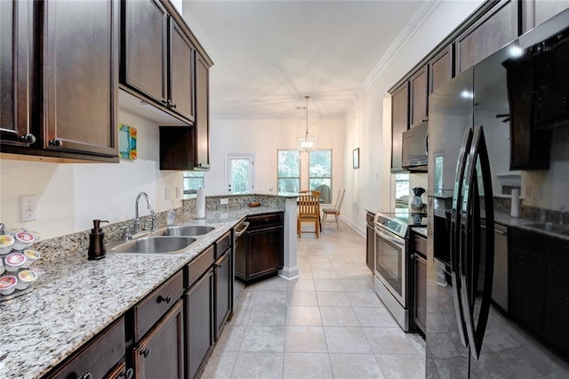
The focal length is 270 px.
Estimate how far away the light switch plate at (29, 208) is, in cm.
119.4
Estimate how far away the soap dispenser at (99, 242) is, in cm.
134.8
